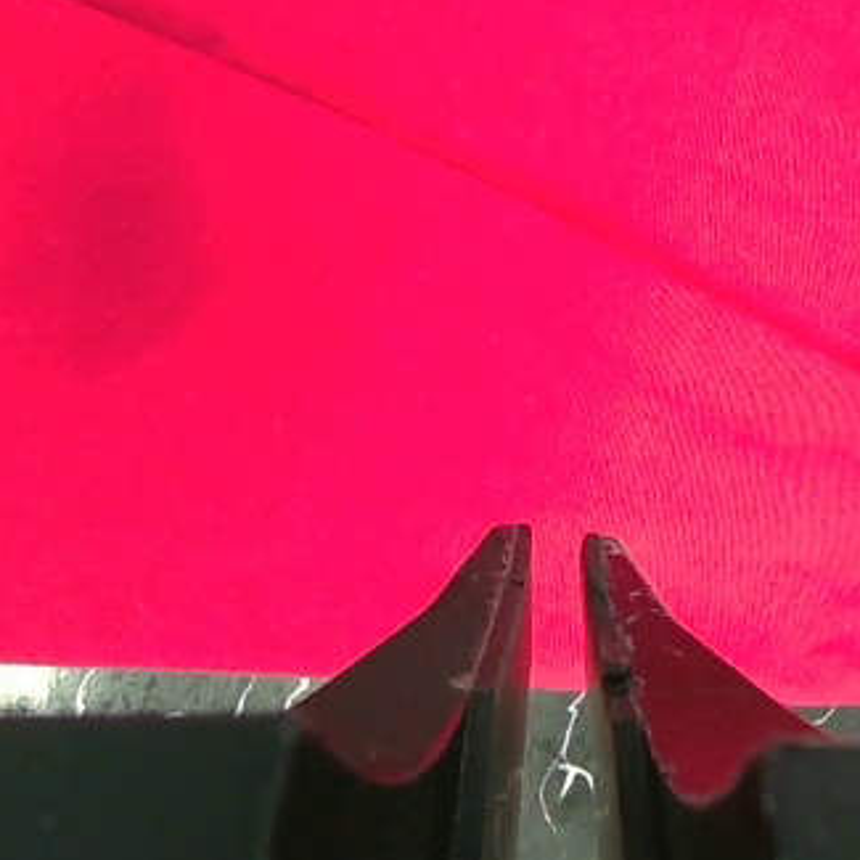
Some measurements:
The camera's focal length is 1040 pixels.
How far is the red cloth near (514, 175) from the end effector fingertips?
Something like 9.1 cm.
